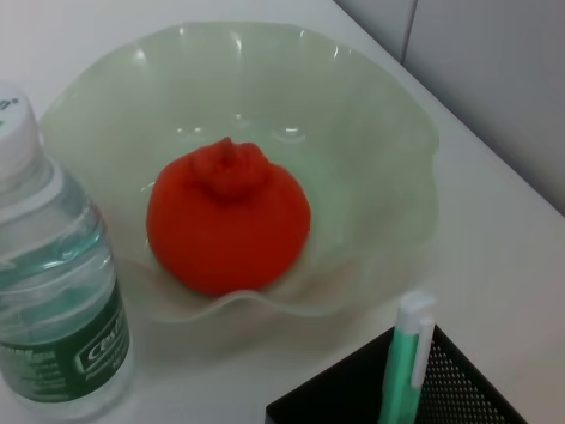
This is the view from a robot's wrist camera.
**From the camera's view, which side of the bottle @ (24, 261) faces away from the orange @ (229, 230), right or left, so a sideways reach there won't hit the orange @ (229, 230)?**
Left

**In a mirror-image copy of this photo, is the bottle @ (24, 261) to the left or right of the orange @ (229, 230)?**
Right

